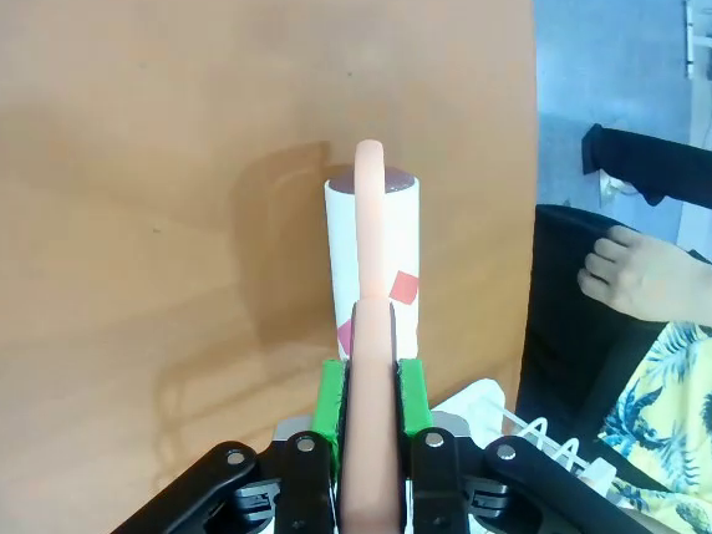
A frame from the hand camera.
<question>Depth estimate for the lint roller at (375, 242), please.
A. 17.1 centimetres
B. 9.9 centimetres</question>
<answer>A. 17.1 centimetres</answer>
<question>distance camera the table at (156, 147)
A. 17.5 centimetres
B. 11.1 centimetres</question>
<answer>A. 17.5 centimetres</answer>
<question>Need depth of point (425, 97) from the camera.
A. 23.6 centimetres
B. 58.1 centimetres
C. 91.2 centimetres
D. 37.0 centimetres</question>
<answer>A. 23.6 centimetres</answer>
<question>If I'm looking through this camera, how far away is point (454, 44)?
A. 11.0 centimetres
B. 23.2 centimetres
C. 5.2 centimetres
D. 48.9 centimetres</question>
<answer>B. 23.2 centimetres</answer>
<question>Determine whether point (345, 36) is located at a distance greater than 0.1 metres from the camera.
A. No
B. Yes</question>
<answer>B. Yes</answer>
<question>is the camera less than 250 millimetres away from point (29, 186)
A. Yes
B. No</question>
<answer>A. Yes</answer>
